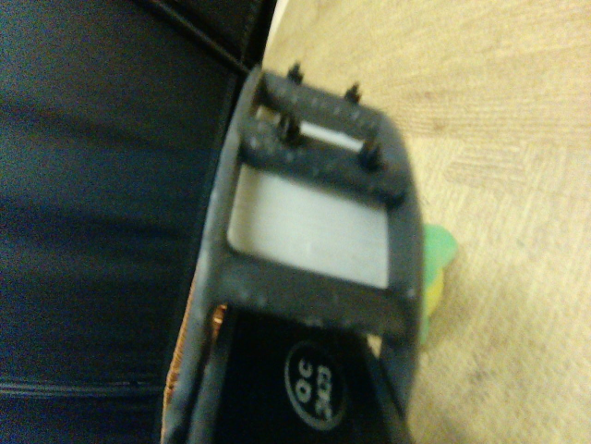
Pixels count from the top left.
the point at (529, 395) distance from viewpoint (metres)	0.08
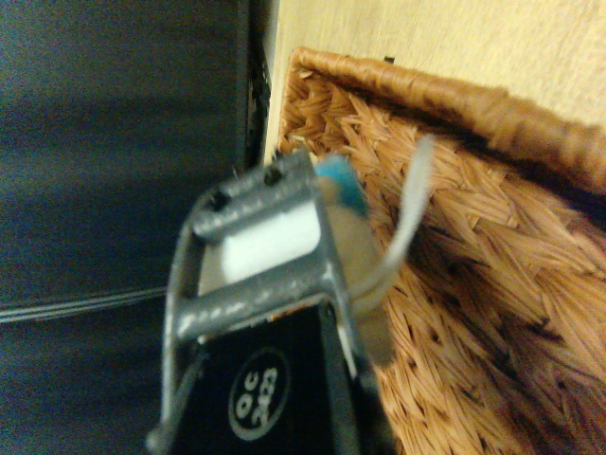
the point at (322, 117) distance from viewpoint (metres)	0.23
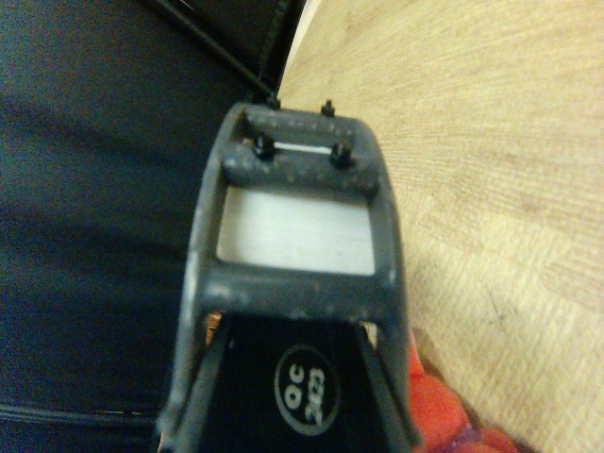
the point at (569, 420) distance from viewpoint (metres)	0.08
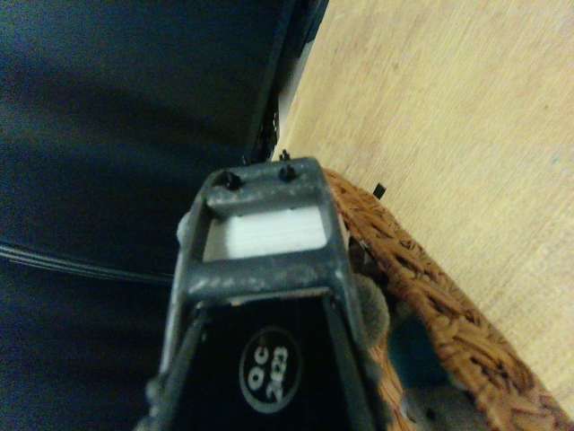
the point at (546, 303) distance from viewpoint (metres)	0.12
